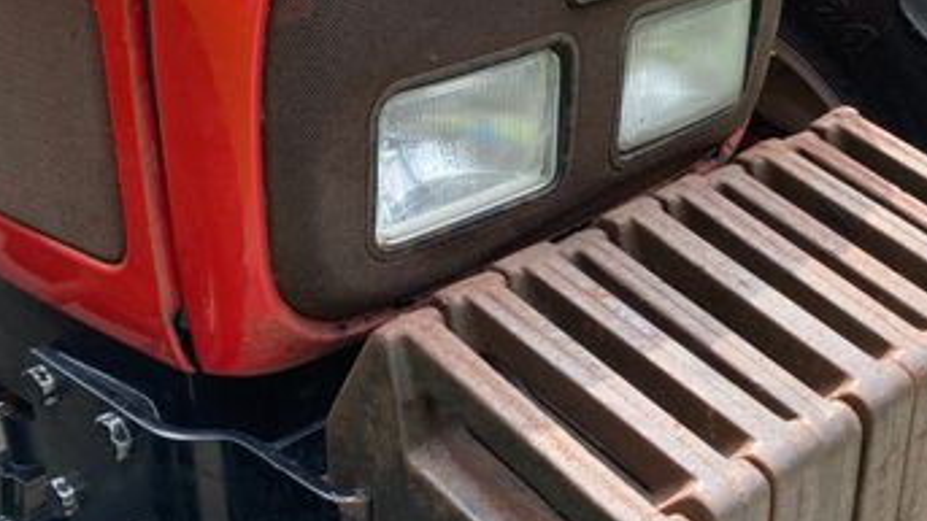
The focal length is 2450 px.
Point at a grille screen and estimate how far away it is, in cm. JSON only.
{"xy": [487, 12], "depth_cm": 202.7}
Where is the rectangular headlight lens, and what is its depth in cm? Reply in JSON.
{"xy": [466, 147], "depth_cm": 209.4}
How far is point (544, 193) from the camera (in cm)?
216.4
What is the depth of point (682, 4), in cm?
221.8
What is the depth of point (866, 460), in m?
2.056
